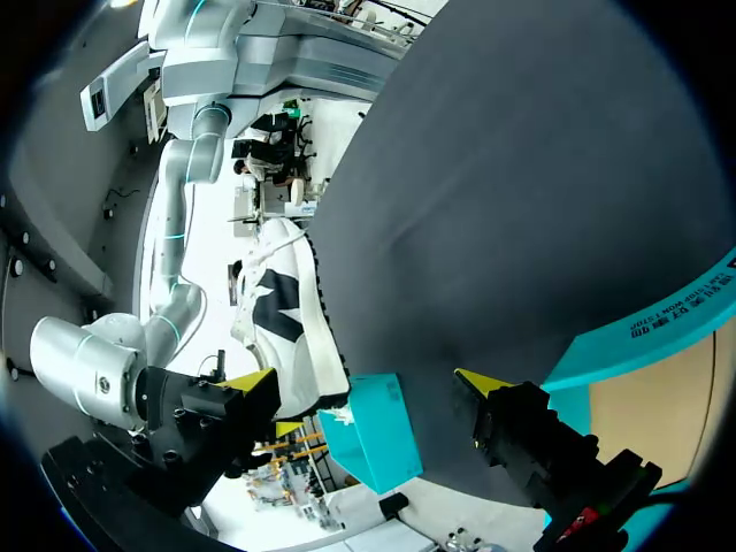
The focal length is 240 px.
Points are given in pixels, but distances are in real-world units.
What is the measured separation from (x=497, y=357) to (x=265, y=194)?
11.766 feet

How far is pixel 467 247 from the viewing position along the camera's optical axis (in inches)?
14.18

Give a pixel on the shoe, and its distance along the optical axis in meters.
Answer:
(282,323), 0.254 meters

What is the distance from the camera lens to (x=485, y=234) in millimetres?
326

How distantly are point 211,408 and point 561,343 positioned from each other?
0.348 meters

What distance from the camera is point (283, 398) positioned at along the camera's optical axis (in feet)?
0.746

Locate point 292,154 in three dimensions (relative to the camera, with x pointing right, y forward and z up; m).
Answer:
(-1.131, 3.296, 1.978)

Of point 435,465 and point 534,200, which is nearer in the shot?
point 534,200

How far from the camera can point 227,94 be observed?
1.608ft

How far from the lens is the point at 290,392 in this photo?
9.01 inches

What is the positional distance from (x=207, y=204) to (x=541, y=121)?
4.232m

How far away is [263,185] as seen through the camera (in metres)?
3.190

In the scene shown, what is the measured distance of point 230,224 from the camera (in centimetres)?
330.5

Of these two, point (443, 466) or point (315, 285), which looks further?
point (443, 466)

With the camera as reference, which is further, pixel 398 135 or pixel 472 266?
pixel 398 135

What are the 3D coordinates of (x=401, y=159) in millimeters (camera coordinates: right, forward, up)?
(78, 466, 260)

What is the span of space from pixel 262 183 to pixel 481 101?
3.512m

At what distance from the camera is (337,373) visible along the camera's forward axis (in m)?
0.247
